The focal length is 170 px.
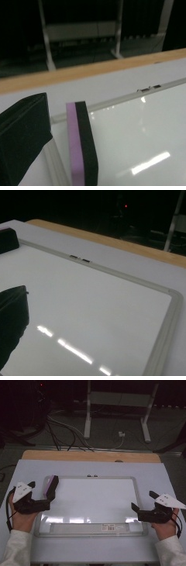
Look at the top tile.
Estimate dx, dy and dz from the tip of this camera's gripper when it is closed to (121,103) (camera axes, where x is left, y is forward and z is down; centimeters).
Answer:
(-2.9, 20.9, 1.2)

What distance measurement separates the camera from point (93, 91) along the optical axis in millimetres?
367

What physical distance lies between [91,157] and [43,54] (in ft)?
6.14

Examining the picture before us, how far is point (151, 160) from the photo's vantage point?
0.728ft

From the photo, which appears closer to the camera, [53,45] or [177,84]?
[177,84]

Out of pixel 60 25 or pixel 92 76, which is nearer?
pixel 92 76

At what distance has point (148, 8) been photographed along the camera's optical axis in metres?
2.20

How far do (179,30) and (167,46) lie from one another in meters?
0.19

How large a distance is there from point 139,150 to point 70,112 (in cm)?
11.2

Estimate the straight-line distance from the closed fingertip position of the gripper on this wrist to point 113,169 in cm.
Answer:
13.9

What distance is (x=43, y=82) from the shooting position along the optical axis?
42.8 centimetres

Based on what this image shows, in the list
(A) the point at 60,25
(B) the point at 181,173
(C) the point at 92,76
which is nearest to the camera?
(B) the point at 181,173

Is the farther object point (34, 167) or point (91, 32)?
point (91, 32)

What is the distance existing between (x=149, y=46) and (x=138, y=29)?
0.30 metres

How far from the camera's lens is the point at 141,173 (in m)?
0.21

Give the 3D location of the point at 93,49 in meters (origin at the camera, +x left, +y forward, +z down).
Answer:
(-0.011, 2.114, -0.545)

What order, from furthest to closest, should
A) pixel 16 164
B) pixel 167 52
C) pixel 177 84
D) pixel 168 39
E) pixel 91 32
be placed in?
1. pixel 91 32
2. pixel 168 39
3. pixel 167 52
4. pixel 177 84
5. pixel 16 164

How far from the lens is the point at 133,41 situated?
2.36 m

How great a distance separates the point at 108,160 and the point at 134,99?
0.14m

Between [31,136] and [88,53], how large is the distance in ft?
6.54

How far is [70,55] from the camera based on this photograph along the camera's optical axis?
1971mm

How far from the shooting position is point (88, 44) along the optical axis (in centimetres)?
221.9

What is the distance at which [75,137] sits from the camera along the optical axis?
0.646 ft

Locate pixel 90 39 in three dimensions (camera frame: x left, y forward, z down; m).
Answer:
(0.029, 2.192, -0.694)

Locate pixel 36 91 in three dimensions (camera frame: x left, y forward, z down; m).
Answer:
(0.118, 0.374, -0.004)

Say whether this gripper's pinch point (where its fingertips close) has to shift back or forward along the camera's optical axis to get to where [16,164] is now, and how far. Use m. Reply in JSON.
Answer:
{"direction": "back", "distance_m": 0.043}

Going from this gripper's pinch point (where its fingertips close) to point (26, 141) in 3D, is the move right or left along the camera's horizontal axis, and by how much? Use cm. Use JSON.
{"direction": "left", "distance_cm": 5.3}
